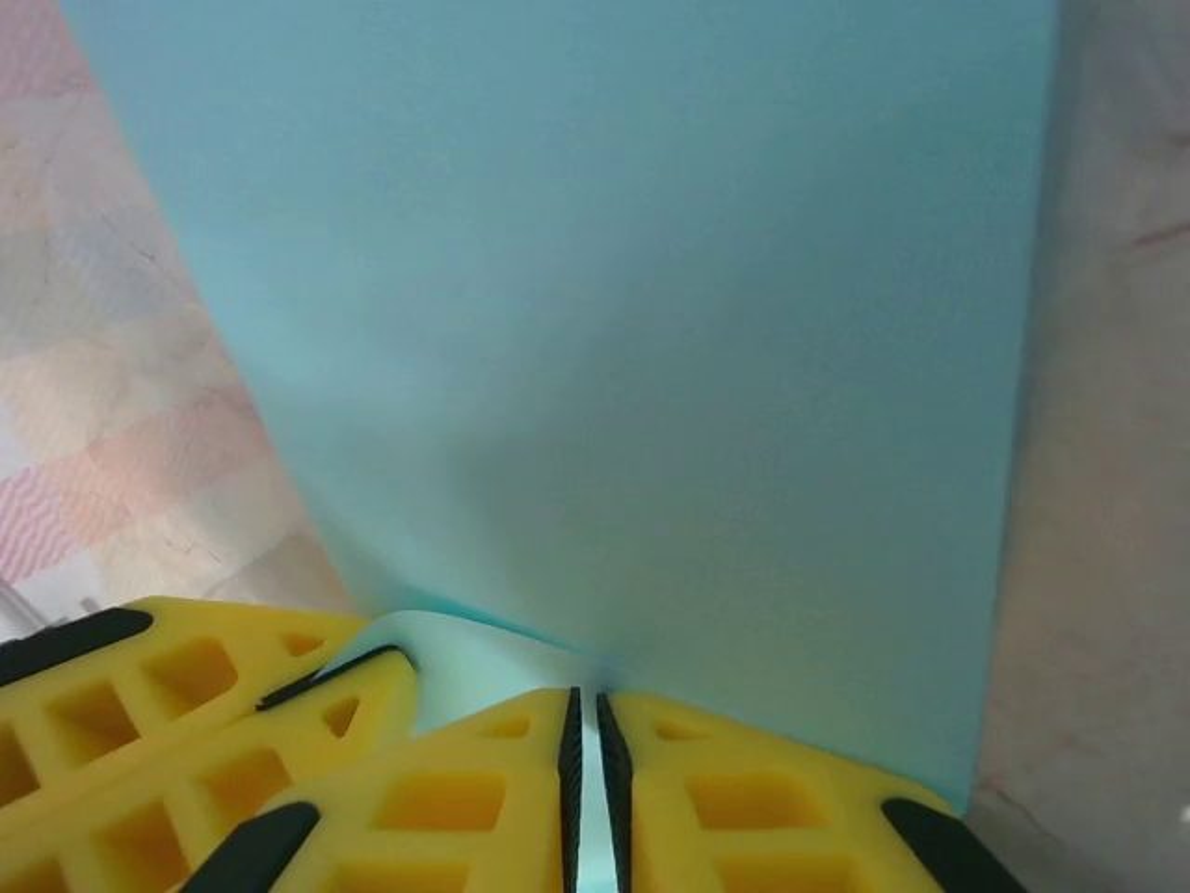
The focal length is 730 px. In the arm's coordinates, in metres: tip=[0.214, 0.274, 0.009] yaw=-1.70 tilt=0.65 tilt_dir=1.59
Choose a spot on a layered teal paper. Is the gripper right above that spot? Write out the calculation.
Layered teal paper: pixel (618, 306)
Where the gripper would land: (607, 713)
Offset right in the picture ≈ 0.002 m
Offset up in the picture ≈ 0.056 m
Picture right, in the arm's axes = (cos(yaw), sin(yaw)) = (cos(-1.70), sin(-1.70)) = (-0.129, -0.992)
Picture up, in the arm's axes = (-sin(yaw), cos(yaw)) = (0.992, -0.129)
Move = offset right * picture right + offset up * picture up = 0.002 * (-0.129, -0.992) + 0.056 * (0.992, -0.129) = (0.055, -0.009) m
New position = tip + move = (0.214, 0.274) + (0.055, -0.009) = (0.269, 0.265) m
Length of the move = sqrt(0.055^2 + (-0.009)^2) = 0.056 m
Lined up (within 0.02 m)? 0.056 >= 0.02, so no
